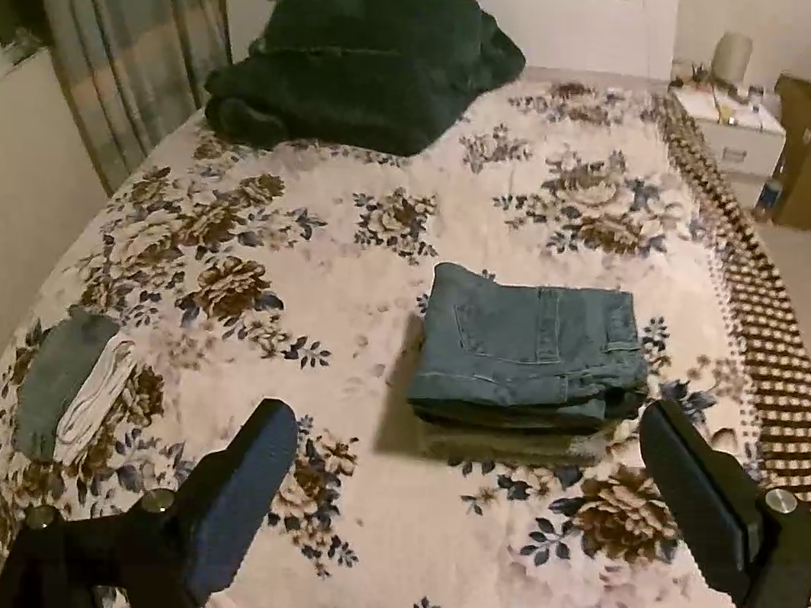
Prompt: Looking at the grey garment near (507, 358), how wide is it? Use millimetres. No need to be exact.
Response: 269

Prompt: What distance separates the floral blanket near (409, 595) from the grey garment near (507, 358)? Use millimetres. No need to be exact.
Response: 334

Prompt: How far off is the floral blanket near (409, 595) from whoever took this picture? Use millimetres. No need to be exact.
Response: 474

Prompt: Report the depth value at the grey garment near (507, 358). Use millimetres. No need to be exact.
Response: 557

